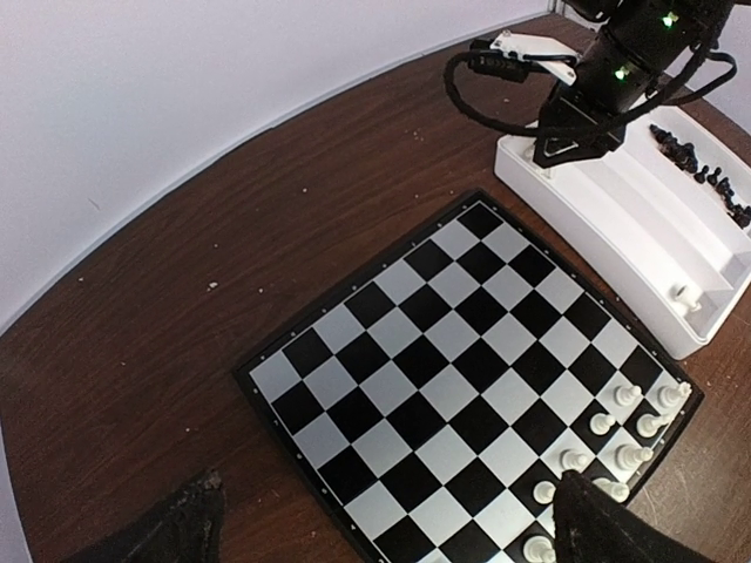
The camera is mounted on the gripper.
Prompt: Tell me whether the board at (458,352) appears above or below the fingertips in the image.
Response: above

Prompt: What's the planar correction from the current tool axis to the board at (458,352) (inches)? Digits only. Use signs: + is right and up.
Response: [2.0, -2.9]

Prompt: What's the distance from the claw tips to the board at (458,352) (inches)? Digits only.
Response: 8.1

